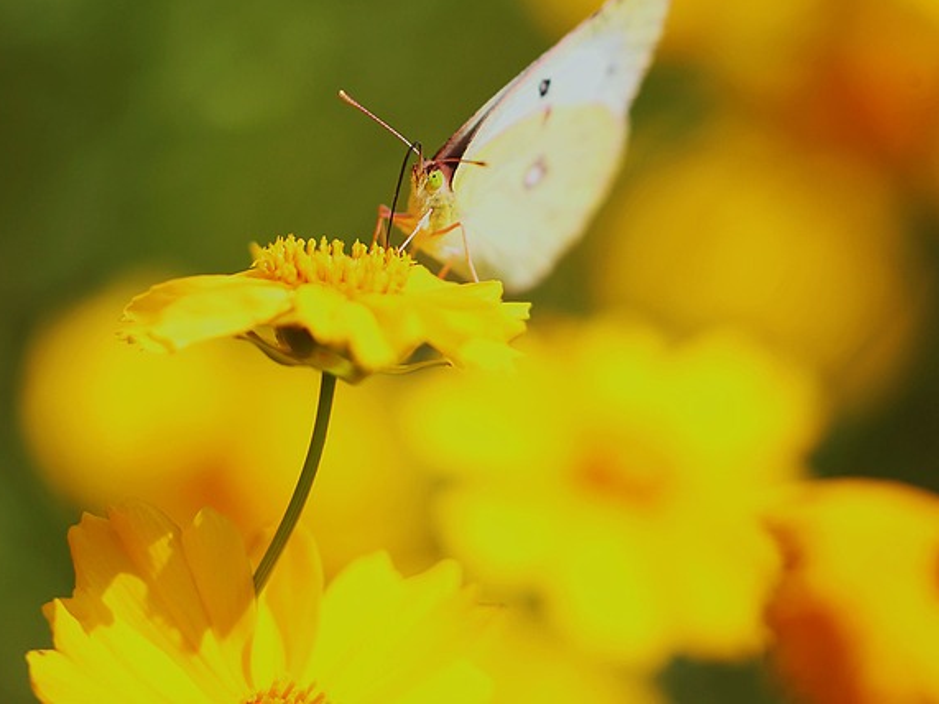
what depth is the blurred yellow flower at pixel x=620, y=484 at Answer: 31.0 centimeters
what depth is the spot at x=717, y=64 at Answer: 42.9 centimeters
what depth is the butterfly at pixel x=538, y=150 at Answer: 22.9 centimeters
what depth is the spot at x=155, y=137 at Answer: 37.7 centimeters
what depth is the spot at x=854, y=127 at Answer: 42.4 centimeters
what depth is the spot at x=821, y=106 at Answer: 42.6 centimeters
